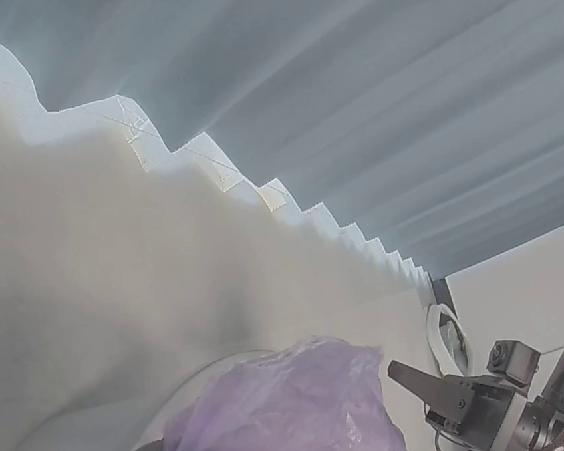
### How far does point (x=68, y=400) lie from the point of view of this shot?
27.5 cm

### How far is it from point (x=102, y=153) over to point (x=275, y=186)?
47.4 cm

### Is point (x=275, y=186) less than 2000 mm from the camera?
Yes

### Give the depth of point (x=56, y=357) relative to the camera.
28.5 cm

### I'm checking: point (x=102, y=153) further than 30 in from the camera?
No

